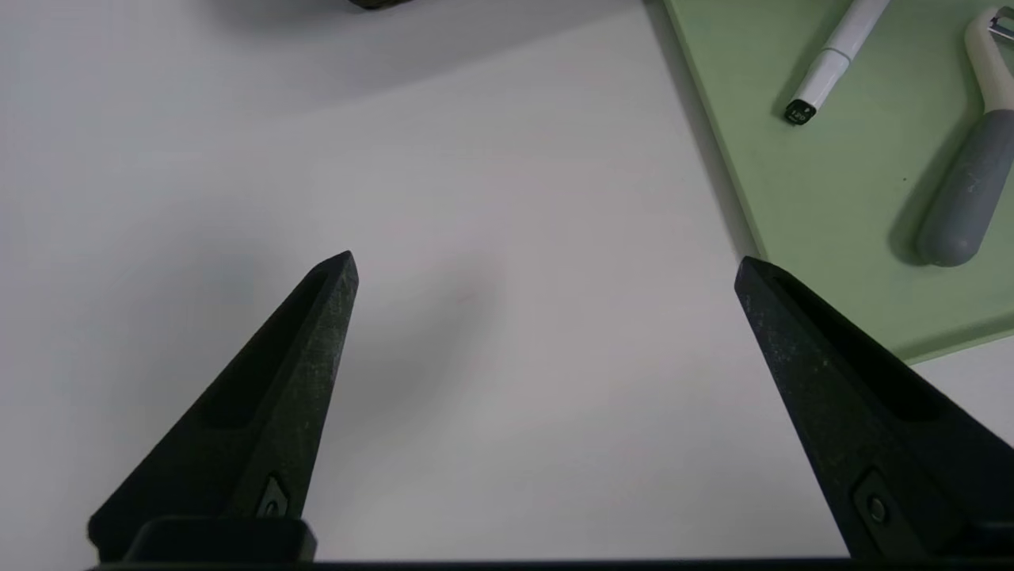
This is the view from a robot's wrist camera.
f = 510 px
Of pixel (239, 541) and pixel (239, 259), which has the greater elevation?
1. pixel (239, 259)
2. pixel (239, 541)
2
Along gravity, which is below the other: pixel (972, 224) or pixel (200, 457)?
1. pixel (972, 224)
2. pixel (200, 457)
1
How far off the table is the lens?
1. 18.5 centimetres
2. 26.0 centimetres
2
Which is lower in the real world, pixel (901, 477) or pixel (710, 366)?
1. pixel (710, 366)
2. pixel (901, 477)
1
